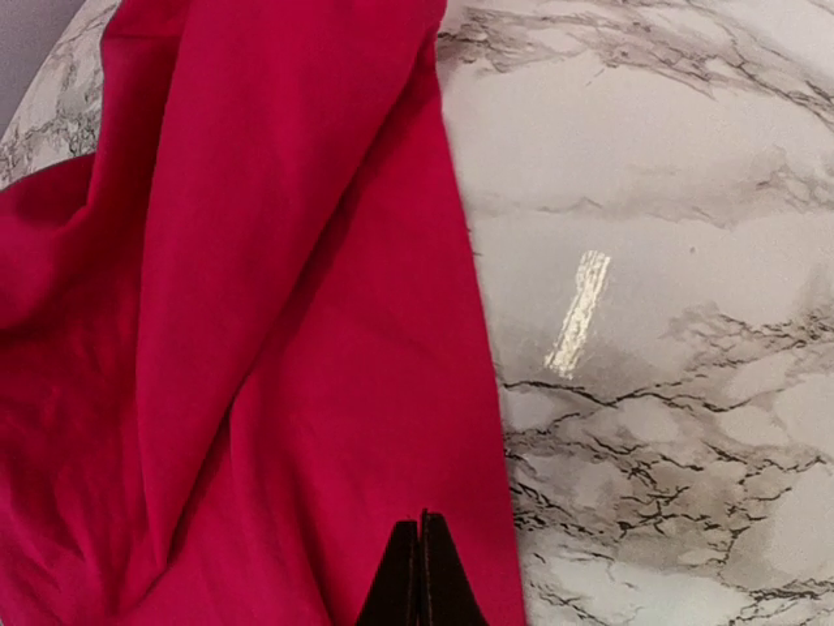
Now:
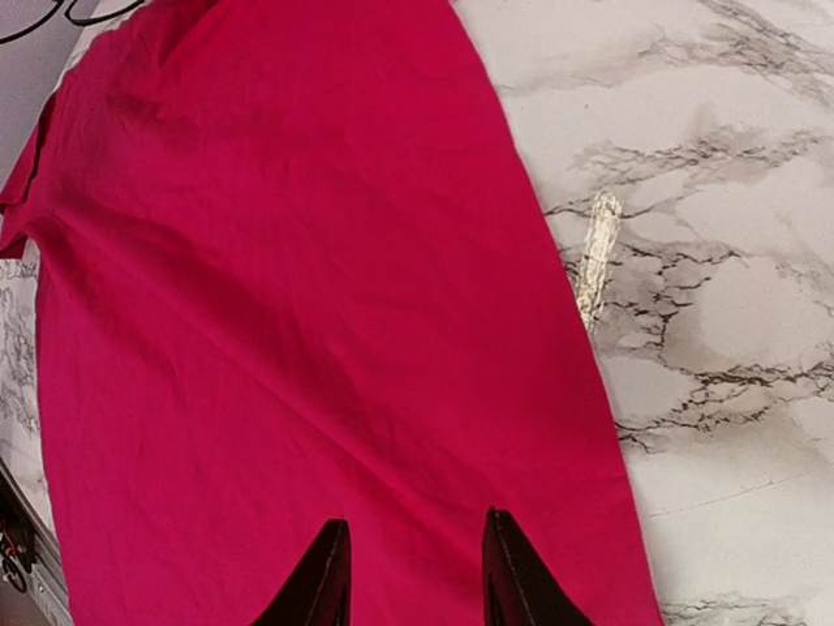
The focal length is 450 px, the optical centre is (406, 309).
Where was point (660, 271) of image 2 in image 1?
[741, 480]
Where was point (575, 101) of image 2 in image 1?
[679, 240]
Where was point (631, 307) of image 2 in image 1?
[702, 520]
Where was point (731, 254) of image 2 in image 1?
[817, 461]
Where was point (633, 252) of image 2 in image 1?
[719, 455]
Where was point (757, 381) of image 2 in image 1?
[808, 595]
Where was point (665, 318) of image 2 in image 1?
[735, 534]
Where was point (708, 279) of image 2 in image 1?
[788, 490]
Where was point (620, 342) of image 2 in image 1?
[682, 558]
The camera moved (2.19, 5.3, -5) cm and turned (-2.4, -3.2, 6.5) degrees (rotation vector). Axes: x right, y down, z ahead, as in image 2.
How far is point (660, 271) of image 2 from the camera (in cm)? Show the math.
In image 1: (741, 480)
Lens distortion: too large to triangulate
Estimated depth: about 15.7 cm
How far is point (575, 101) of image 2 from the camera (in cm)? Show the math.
In image 1: (679, 240)
Lens distortion: too large to triangulate
Estimated depth: about 17.7 cm
